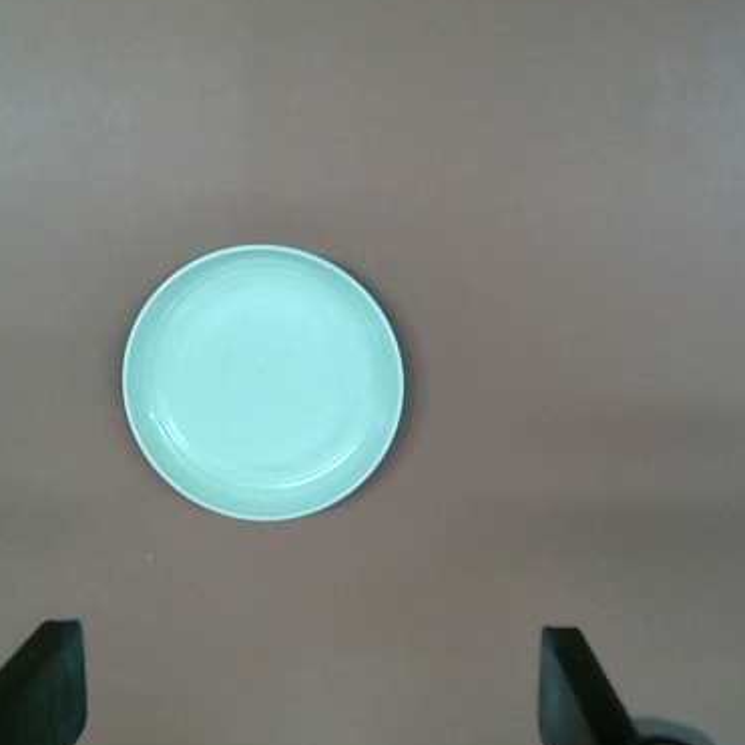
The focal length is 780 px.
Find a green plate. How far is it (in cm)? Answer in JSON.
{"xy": [264, 382], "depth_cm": 56.9}
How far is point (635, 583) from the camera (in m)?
0.592
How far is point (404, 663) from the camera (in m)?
0.607
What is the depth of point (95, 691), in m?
0.617
